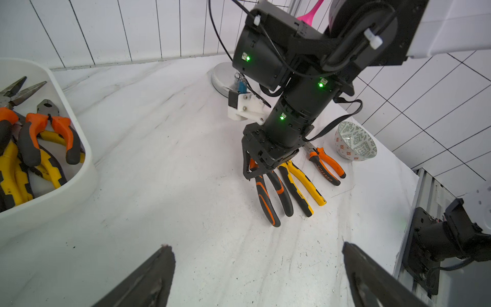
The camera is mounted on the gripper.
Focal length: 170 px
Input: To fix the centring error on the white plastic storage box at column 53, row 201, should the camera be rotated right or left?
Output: left
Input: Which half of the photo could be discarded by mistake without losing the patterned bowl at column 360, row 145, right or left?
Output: left
